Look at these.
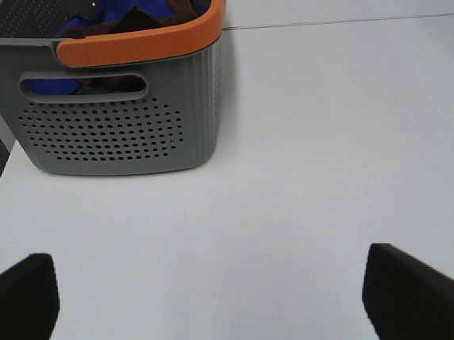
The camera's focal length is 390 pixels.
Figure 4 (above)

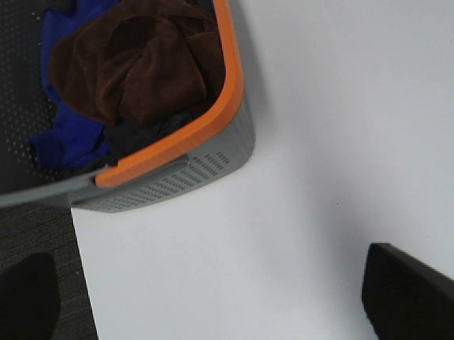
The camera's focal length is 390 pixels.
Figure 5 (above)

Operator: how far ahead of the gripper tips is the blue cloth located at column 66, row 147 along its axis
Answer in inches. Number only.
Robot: 13.9
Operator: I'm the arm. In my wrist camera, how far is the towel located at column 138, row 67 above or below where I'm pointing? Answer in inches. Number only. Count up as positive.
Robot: 1.1
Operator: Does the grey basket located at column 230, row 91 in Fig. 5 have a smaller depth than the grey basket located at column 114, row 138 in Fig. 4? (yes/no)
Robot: Yes.
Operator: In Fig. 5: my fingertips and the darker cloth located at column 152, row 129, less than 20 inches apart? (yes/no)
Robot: Yes.
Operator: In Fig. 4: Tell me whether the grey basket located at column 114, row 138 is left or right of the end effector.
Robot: left
